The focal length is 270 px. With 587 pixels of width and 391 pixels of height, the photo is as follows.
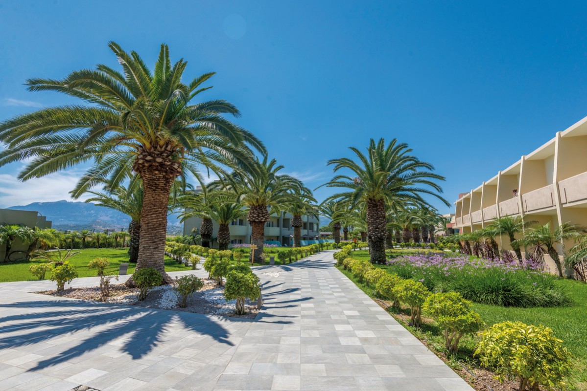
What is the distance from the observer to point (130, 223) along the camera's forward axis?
74.7ft

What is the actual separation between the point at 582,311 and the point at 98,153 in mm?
17929

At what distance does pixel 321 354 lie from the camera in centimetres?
495

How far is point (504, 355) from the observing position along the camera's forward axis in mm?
3561

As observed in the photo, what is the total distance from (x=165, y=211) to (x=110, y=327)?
18.7 feet

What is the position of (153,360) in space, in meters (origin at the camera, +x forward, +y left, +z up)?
(4.54, 2.37, -2.80)

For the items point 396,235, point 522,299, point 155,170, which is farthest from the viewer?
point 396,235

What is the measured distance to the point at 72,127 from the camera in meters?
9.81

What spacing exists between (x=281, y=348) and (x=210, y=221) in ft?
88.4

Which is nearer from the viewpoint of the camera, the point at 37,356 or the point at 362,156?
the point at 37,356

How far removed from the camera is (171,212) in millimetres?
23812

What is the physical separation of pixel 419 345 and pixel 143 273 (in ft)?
28.1

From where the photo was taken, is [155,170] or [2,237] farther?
[2,237]

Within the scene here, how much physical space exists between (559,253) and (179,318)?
775 inches

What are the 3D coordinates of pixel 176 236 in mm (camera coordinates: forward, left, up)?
(46656, 20263, -7194)

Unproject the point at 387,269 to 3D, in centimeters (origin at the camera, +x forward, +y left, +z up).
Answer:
(1507, -528, -414)

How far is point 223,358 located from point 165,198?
8.08 metres

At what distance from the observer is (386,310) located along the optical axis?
8.20 m

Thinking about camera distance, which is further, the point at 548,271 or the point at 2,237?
the point at 2,237

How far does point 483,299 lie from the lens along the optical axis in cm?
897

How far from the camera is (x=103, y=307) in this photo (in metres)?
8.16

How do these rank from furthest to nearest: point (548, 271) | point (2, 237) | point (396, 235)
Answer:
point (396, 235), point (2, 237), point (548, 271)

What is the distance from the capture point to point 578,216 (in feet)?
46.2
